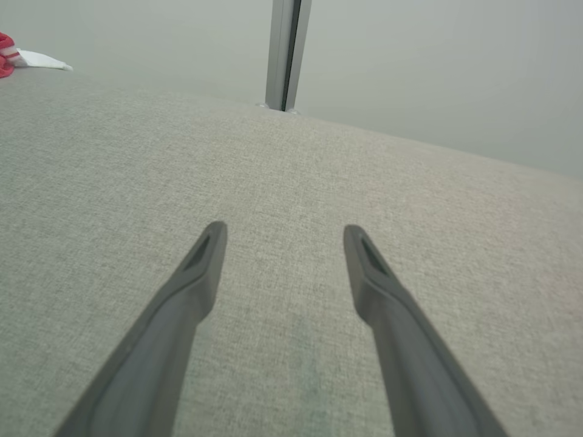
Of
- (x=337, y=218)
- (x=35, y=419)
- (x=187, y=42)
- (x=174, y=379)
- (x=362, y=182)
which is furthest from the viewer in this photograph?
(x=187, y=42)

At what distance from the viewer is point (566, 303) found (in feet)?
0.582

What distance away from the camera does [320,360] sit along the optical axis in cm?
13.3

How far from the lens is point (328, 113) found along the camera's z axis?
60.8cm

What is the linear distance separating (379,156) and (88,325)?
25.6cm

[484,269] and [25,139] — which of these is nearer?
[484,269]

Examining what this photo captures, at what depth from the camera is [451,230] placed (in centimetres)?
20.9

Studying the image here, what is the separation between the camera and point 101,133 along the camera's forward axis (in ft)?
0.788

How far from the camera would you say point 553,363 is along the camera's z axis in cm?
14.7

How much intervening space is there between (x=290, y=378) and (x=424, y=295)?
8.7 centimetres

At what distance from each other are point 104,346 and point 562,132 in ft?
2.376

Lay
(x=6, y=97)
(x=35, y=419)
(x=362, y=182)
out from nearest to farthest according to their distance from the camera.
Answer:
1. (x=35, y=419)
2. (x=362, y=182)
3. (x=6, y=97)

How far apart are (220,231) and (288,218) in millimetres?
97

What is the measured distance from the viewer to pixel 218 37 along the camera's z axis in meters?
0.555

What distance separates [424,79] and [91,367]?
1.975ft

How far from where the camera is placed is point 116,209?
0.180 metres

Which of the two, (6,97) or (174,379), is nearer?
(174,379)

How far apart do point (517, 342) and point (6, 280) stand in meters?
0.260

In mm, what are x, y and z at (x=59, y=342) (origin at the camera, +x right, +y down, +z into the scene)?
(-100, 53, 123)

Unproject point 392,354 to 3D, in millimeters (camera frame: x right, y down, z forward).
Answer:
(24, 32, 70)

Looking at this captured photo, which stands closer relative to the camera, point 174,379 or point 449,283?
point 174,379

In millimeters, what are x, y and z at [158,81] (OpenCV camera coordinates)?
(-291, -301, 636)

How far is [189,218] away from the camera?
0.183m
